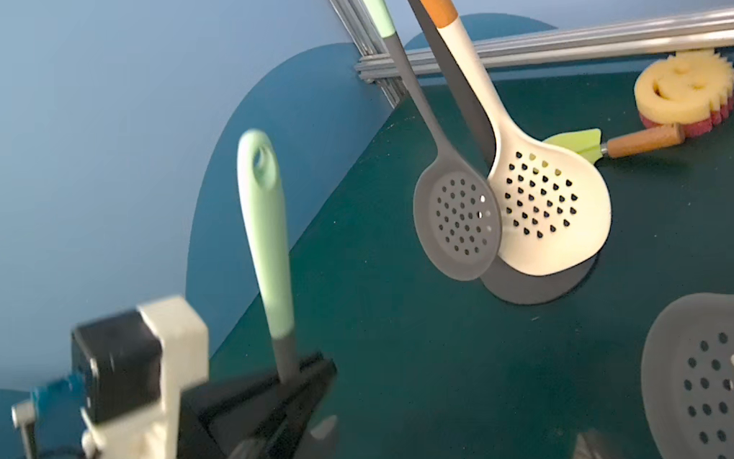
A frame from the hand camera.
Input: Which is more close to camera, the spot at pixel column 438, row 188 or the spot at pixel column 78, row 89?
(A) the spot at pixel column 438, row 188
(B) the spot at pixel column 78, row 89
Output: A
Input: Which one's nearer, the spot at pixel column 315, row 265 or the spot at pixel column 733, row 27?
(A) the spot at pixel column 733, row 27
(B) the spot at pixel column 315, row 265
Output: A
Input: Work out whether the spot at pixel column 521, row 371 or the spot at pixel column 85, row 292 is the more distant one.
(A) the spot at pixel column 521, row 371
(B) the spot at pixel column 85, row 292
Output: B
